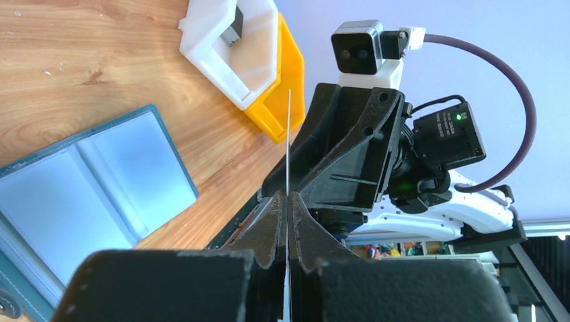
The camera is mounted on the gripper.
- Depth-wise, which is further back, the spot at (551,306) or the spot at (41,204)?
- the spot at (551,306)
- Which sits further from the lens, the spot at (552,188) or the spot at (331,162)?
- the spot at (552,188)
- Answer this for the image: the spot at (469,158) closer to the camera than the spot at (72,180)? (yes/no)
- no
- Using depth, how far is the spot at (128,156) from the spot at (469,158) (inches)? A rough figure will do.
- 12 inches
